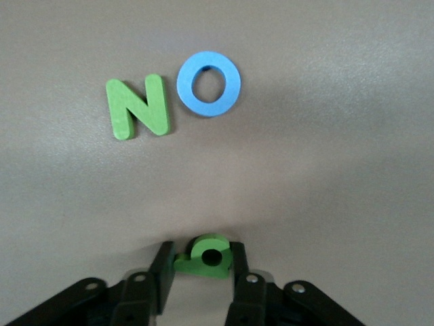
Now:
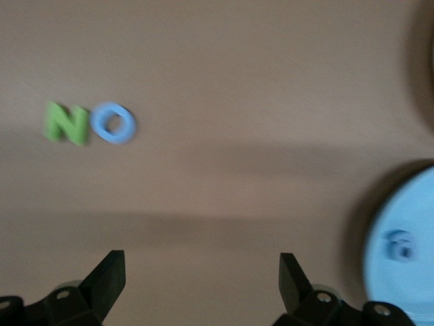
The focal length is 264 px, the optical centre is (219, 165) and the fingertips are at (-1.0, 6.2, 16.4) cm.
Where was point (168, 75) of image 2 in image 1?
out of view
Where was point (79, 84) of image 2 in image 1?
[147, 40]
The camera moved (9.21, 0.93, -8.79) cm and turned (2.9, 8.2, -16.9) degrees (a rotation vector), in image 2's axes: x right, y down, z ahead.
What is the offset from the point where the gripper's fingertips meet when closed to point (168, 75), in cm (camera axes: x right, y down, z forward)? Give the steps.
Match in image 1: out of view, so can't triangulate
Estimated depth ~ 23.3 cm
Right of the camera ~ -4.5 cm
Down from the camera ~ -8.1 cm
From the fingertips = (right, down, depth) - fingertips = (-4.5, -8.1, 23.3) - (-1.0, 6.2, 16.4) = (-3.5, -14.3, 6.9) cm
If I closed now, would that point be between the fingertips? no
